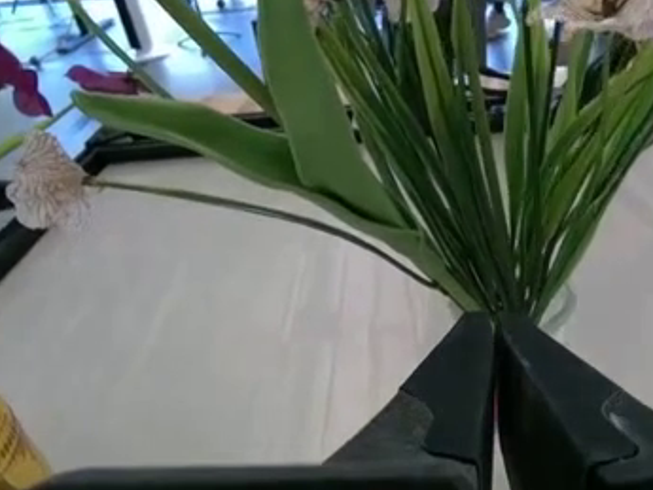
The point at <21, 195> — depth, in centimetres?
The camera is 18.2cm from the point at <21, 195>.
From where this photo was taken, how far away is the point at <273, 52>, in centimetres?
It's 13.9cm away.
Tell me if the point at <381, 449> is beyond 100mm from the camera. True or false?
False
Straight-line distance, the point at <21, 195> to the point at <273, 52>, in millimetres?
Best guess: 87mm.
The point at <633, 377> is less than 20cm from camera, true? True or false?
False
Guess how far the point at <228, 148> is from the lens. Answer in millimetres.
163mm.
